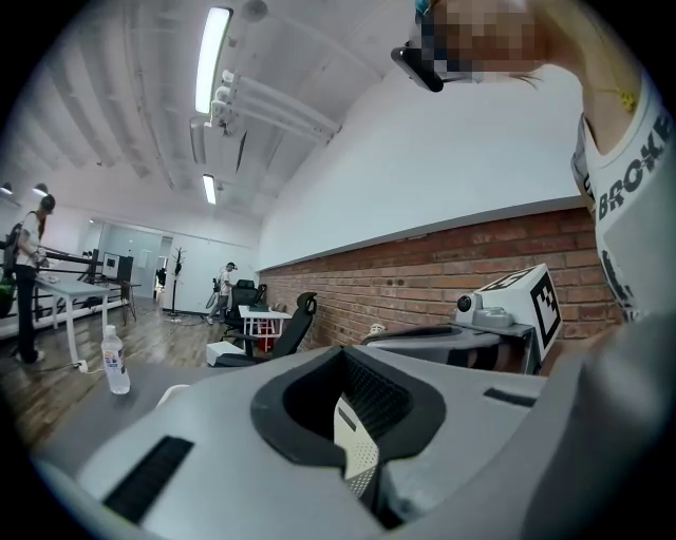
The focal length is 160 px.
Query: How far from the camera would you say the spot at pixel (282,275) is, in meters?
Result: around 2.481 meters
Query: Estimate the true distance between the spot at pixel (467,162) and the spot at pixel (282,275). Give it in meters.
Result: around 2.527 meters
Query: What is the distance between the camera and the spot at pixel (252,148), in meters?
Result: around 2.073 meters
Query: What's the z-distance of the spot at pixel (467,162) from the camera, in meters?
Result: around 0.468 meters
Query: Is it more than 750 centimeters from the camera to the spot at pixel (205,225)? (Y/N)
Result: N
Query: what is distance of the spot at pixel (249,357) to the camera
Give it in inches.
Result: around 47.3 inches
